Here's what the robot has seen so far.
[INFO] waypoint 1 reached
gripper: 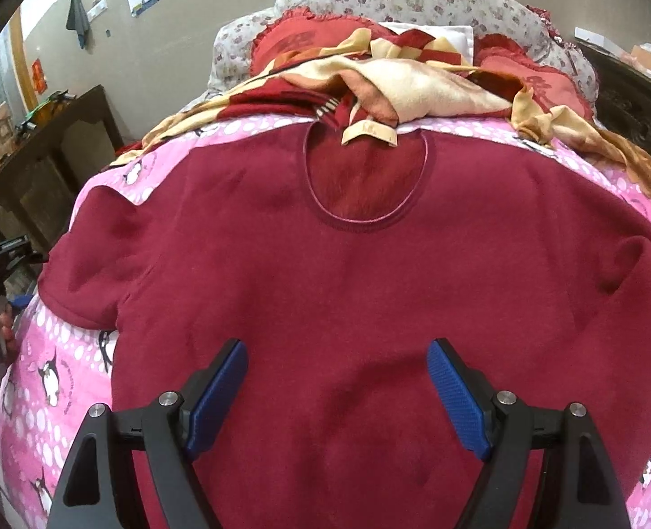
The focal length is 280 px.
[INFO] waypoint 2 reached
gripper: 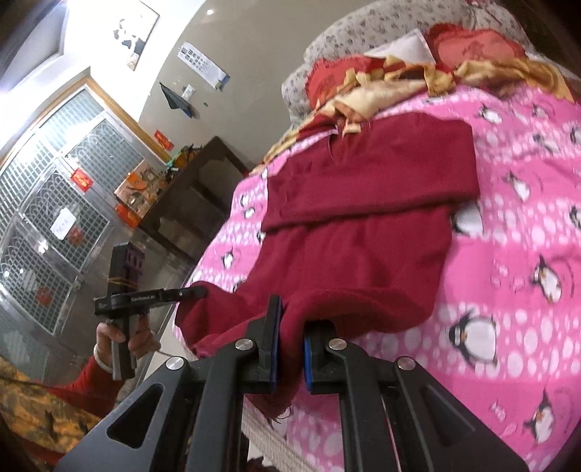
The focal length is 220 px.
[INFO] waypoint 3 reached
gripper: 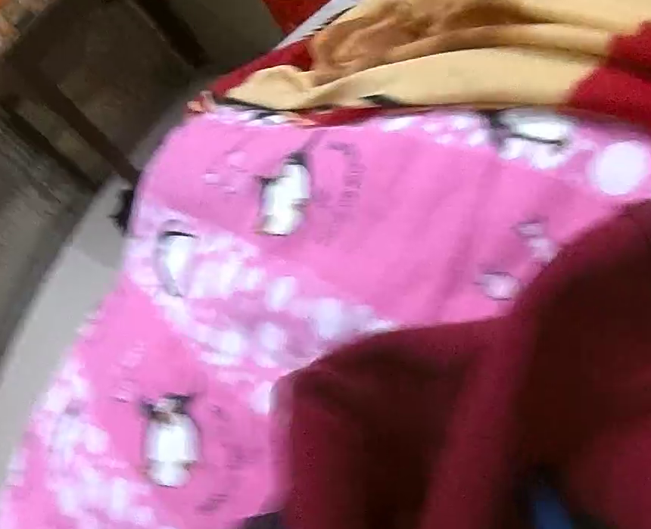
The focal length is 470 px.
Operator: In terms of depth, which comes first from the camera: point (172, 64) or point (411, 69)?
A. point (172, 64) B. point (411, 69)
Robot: B
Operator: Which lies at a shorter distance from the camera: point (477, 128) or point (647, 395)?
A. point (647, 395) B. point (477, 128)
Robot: A
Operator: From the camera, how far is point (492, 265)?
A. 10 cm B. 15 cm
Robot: B
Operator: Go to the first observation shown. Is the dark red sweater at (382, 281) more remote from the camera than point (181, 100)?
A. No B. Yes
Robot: A
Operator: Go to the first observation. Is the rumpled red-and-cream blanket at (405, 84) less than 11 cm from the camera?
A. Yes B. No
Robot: B
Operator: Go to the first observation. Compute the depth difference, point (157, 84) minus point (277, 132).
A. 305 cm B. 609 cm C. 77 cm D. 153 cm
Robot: C
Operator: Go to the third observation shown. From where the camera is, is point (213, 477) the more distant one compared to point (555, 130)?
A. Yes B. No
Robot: A
